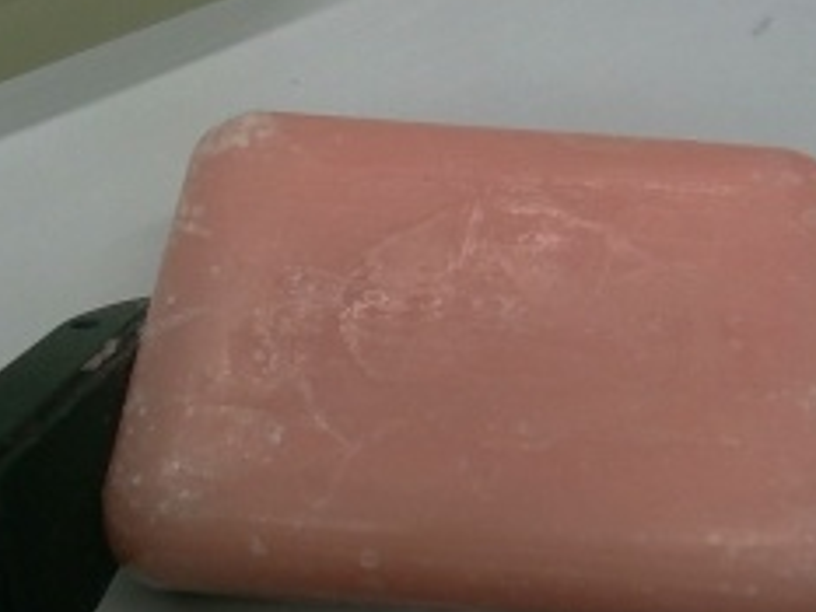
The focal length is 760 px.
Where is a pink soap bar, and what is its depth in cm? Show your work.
Location: (509, 396)
Endpoints: (503, 609), (543, 135)
Apparent size = sqrt((543 - 503)^2 + (609 - 135)^2) = 476 px
Physical size ≈ 4.7 cm
Depth = focal length * physical size / apparent size = 760 * 4.7 / 476 = 7.5 cm
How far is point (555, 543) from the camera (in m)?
0.06
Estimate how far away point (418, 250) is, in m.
0.07
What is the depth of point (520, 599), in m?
0.06
